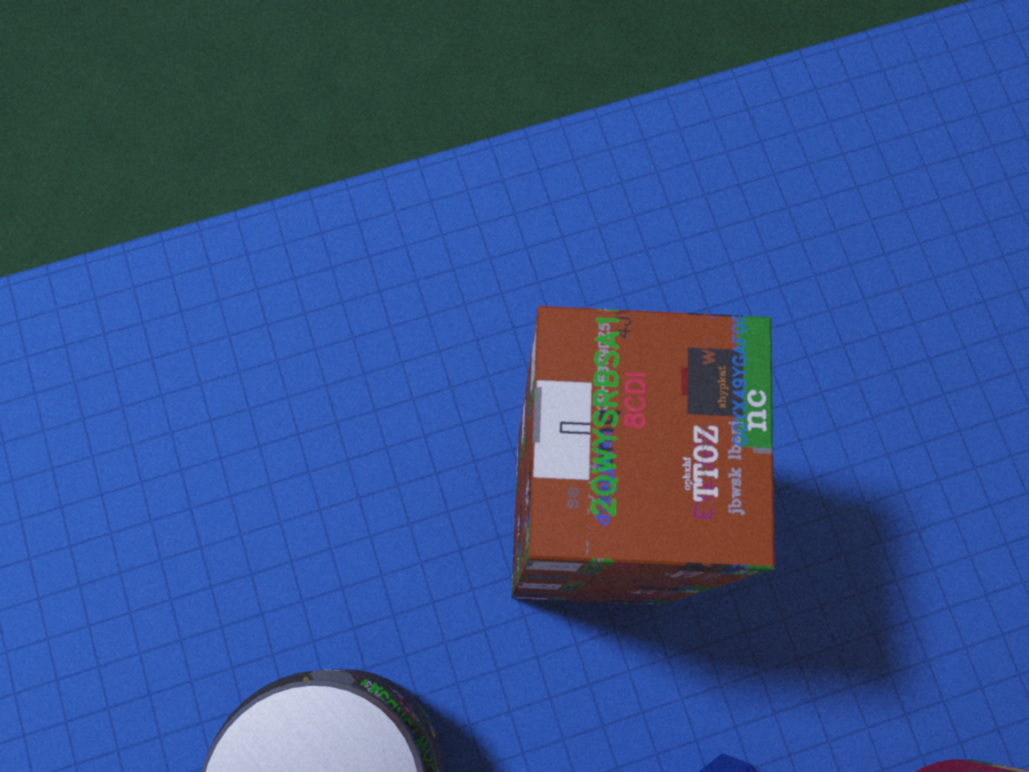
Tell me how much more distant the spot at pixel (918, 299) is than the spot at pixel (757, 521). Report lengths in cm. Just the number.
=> 23.5
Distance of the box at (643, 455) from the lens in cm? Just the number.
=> 32.1
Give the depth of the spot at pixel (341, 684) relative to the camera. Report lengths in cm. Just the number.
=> 41.2
